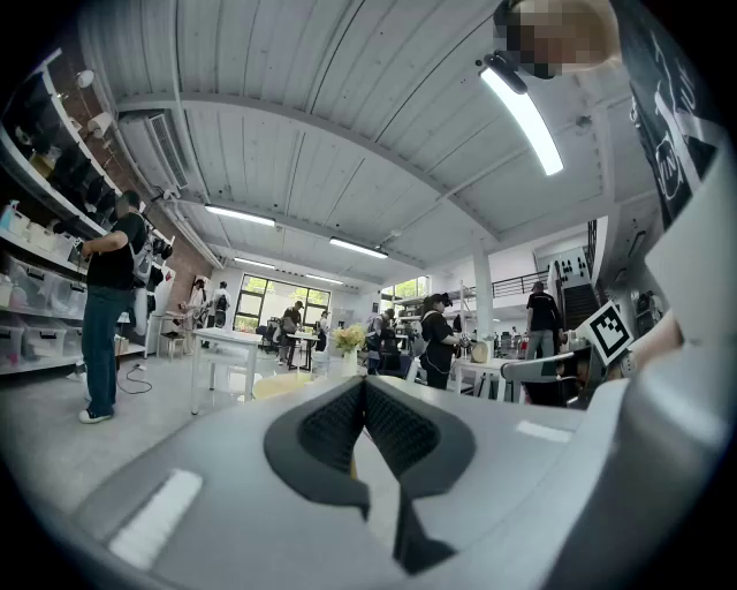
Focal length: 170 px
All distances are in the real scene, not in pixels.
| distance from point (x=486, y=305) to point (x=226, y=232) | 5.97 meters |
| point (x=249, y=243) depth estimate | 4.14 meters |
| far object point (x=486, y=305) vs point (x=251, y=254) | point (x=251, y=254) |
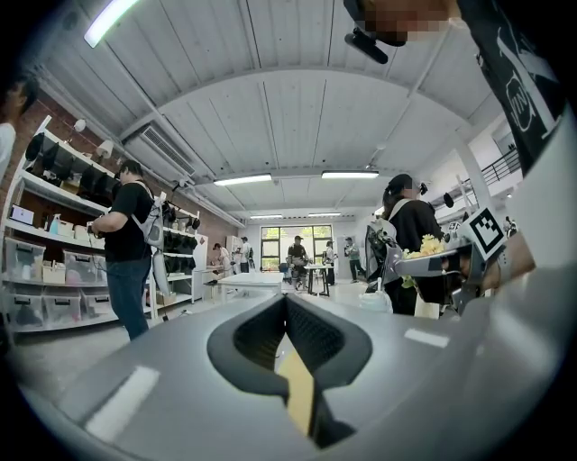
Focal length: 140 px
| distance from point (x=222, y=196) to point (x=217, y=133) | 2.48 meters |
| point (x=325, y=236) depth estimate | 5.22 meters |
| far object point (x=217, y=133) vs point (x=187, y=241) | point (x=187, y=241) |
